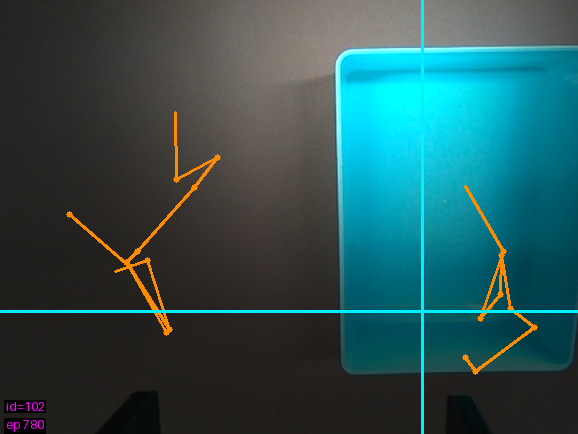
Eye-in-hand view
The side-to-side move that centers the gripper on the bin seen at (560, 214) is 240 millimeters right.
